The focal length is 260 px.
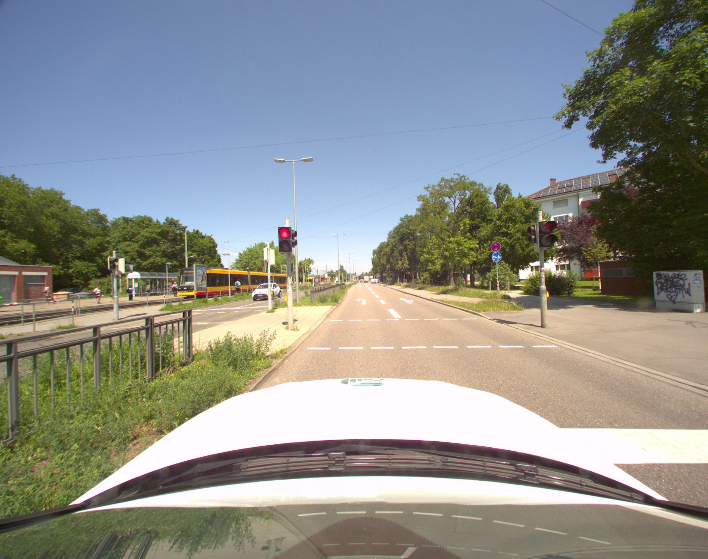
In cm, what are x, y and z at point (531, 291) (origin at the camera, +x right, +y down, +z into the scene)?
(1187, 89, 1820)

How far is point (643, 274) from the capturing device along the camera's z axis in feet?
37.2

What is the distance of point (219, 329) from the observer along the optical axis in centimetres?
814

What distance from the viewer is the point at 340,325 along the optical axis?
863 cm

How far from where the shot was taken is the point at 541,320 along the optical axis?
7.72m

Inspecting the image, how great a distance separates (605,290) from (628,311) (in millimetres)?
11166

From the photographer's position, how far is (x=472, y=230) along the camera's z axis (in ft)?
129

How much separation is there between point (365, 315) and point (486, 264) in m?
24.3

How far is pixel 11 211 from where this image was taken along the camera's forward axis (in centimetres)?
4235

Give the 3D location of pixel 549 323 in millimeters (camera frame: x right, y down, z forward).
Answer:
(5864, 1373, 8151)

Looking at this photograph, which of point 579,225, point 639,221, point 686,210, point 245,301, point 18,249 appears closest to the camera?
point 686,210

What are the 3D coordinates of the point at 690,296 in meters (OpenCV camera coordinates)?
(11.06, 0.60, 8.85)

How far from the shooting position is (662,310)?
9262 mm

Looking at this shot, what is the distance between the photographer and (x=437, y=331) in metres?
7.44

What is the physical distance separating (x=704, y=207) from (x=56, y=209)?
93631 millimetres

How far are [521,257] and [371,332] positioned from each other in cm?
2633

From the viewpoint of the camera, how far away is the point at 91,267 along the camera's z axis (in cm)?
6127

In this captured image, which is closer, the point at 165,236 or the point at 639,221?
the point at 639,221

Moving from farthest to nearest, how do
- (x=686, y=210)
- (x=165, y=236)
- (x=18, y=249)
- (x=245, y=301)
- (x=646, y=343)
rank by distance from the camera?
1. (x=165, y=236)
2. (x=18, y=249)
3. (x=245, y=301)
4. (x=686, y=210)
5. (x=646, y=343)

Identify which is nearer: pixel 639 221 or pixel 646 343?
pixel 646 343

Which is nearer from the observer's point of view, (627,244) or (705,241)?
(705,241)

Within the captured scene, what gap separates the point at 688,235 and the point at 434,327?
10382 millimetres

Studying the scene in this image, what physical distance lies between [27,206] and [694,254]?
75.8 metres
